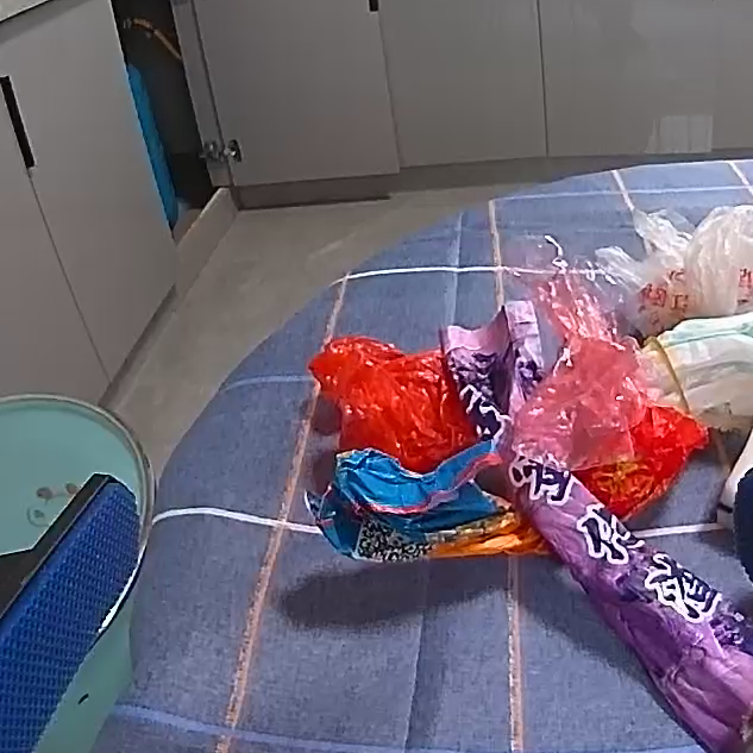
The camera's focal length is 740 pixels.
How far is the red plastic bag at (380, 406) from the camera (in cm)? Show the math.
Real span ~ 4.6 cm
Edge pixels: (340, 424), (449, 377)
Span in the image = sqrt((449 - 340)**2 + (424 - 377)**2) = 119 px
Distance from the camera = focal length * real span / span in the image = 740 * 4.6 / 119 = 28.6 cm
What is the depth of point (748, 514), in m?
0.100
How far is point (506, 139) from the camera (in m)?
1.859
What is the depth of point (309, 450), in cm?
31.3
